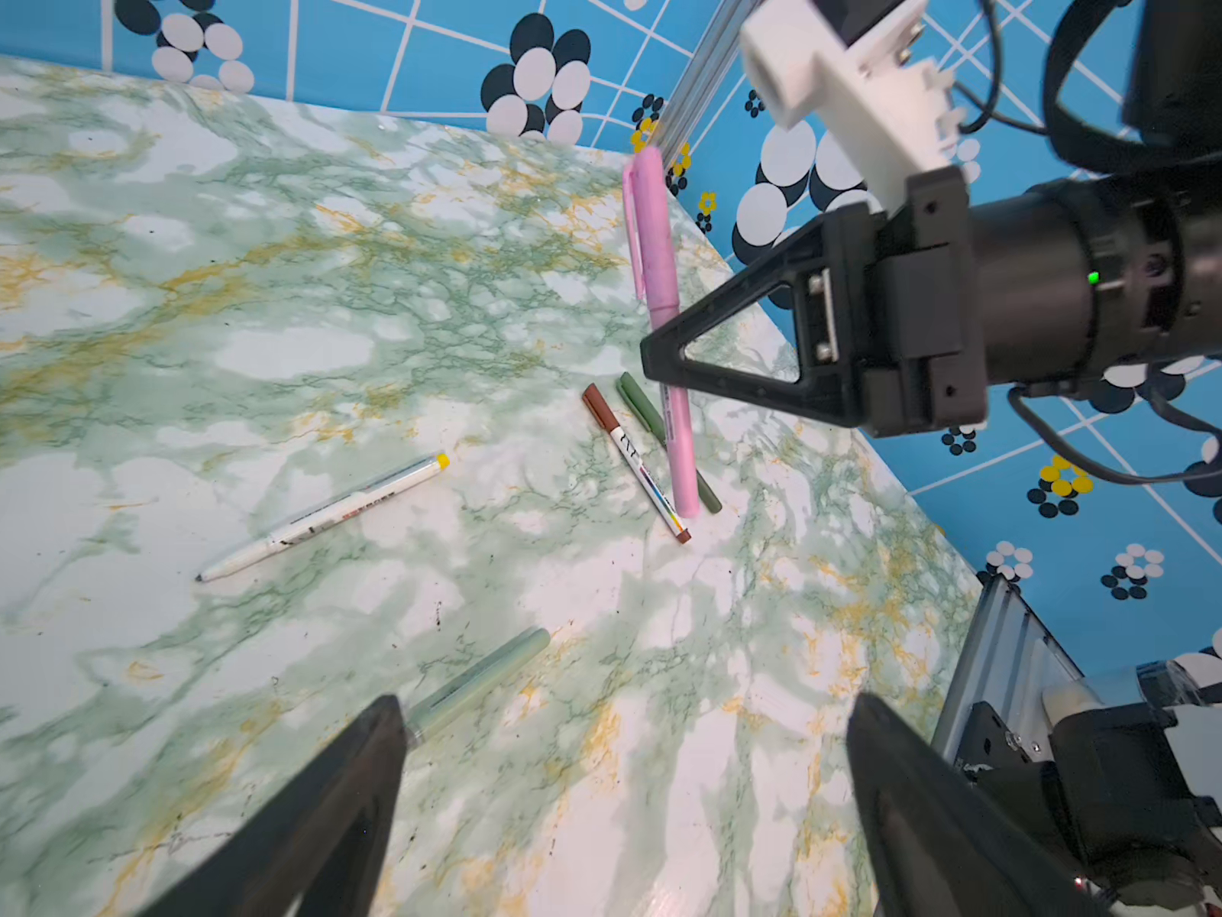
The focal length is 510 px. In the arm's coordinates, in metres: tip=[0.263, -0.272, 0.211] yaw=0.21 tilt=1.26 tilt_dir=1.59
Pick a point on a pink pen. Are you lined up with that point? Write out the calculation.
Pink pen: at (645, 196)
Spot straight below the gripper: (389, 840)
Offset right in the picture ≈ -0.001 m
Offset up in the picture ≈ 0.159 m
Picture right, in the arm's axes = (cos(yaw), sin(yaw)) = (cos(0.21), sin(0.21)) = (0.978, 0.208)
Picture up, in the arm's axes = (-sin(yaw), cos(yaw)) = (-0.208, 0.978)
Move = offset right × picture right + offset up × picture up = -0.001 × (0.978, 0.208) + 0.159 × (-0.208, 0.978) = (-0.034, 0.155) m
Goal = tip + move = (0.263, -0.272) + (-0.034, 0.155) = (0.229, -0.117) m
Distance to move = √((-0.034)² + 0.155²) = 0.159 m
Lined up (within 0.02 m)? 0.159 ≥ 0.02, so no
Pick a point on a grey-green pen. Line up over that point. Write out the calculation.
Grey-green pen: at (436, 711)
Spot straight below the gripper: (389, 840)
Offset right in the picture ≈ 0.007 m
Offset up in the picture ≈ 0.047 m
Picture right, in the arm's axes = (cos(yaw), sin(yaw)) = (cos(0.21), sin(0.21)) = (0.978, 0.208)
Picture up, in the arm's axes = (-sin(yaw), cos(yaw)) = (-0.208, 0.978)
Move = offset right × picture right + offset up × picture up = 0.007 × (0.978, 0.208) + 0.047 × (-0.208, 0.978) = (-0.003, 0.047) m
Goal = tip + move = (0.263, -0.272) + (-0.003, 0.047) = (0.260, -0.225) m
Distance to move = √((-0.003)² + 0.047²) = 0.047 m
Already lined up (within 0.02 m)? 0.047 ≥ 0.02, so no
